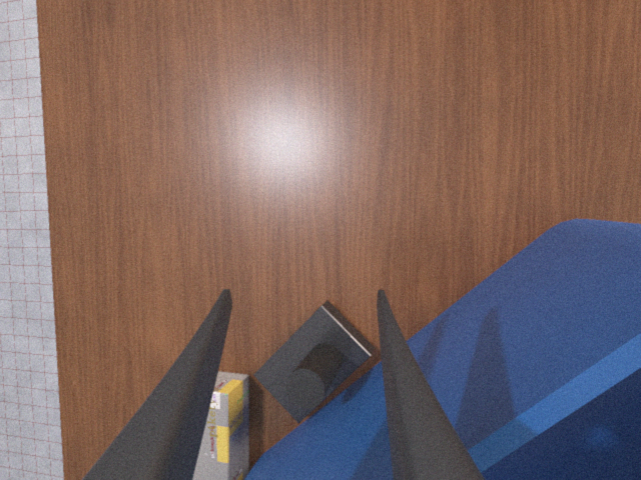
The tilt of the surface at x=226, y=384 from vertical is 0°.
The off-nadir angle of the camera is 15°.
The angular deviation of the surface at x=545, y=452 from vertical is 90°.
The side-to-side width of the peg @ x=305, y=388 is 23 millimeters.
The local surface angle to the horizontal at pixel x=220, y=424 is 0°.
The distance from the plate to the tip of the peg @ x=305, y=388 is 49 millimeters.
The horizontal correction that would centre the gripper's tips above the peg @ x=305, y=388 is 80 millimeters.
